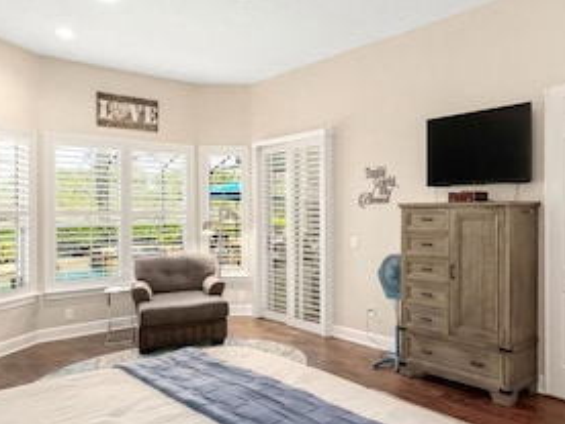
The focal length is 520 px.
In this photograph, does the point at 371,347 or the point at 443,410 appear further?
the point at 371,347

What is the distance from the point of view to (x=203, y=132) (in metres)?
7.38

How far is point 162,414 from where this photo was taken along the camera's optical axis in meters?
2.05

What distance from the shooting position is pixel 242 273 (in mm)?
7337

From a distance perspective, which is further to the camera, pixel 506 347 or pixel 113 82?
pixel 113 82

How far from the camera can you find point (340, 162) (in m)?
5.77

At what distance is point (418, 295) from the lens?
415 cm

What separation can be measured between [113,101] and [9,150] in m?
1.24

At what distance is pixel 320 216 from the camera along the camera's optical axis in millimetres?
5977

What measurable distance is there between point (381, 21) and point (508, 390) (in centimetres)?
333

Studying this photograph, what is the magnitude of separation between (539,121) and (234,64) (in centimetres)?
376

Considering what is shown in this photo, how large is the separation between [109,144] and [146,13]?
2.32 m

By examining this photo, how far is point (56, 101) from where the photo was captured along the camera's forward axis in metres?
6.58

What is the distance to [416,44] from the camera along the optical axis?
4.75 metres

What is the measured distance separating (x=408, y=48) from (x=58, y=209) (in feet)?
13.9

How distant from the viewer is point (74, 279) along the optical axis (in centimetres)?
663

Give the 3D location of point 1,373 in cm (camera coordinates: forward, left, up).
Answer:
(526, 231, -141)

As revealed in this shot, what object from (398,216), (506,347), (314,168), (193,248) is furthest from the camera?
(193,248)

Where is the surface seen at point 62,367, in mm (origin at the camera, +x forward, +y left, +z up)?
(5235, 1833, -1390)

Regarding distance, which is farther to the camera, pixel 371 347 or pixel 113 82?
pixel 113 82

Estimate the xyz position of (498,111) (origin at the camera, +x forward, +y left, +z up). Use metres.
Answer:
(3.81, -1.71, 0.80)

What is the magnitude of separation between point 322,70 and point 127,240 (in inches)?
122

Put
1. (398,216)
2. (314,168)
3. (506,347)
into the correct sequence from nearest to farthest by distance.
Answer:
(506,347), (398,216), (314,168)
